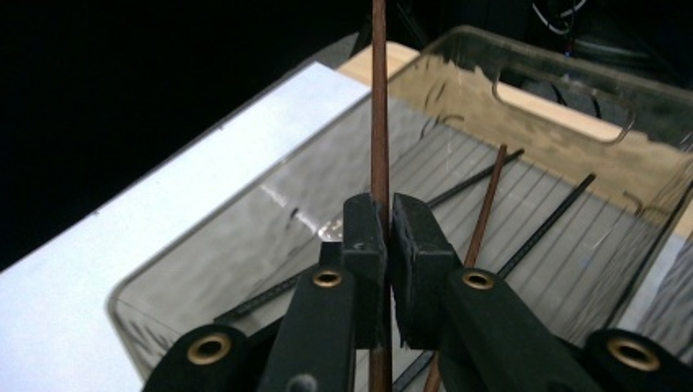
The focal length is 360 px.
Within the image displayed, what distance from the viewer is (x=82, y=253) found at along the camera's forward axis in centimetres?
26.4

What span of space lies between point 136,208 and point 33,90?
6.21 inches

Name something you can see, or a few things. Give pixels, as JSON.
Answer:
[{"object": "thin brown chopstick", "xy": [378, 123]}]

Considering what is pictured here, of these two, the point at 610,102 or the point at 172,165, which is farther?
the point at 172,165

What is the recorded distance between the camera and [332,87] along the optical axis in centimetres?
34.1

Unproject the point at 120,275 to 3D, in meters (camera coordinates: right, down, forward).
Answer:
(-0.159, 0.056, 0.249)

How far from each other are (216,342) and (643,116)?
0.237 m

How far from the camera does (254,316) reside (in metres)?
0.215

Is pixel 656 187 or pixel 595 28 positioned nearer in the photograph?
pixel 656 187

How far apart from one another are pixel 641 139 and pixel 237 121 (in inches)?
11.89

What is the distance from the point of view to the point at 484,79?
252 mm

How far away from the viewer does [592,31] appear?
1305mm

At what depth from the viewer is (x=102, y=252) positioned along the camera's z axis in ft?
0.863

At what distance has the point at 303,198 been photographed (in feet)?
0.716

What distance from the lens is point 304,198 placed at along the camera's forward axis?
219mm

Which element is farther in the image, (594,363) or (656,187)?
(656,187)

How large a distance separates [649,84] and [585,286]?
113mm

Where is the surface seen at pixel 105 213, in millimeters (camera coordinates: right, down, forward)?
(-195, 14, 286)
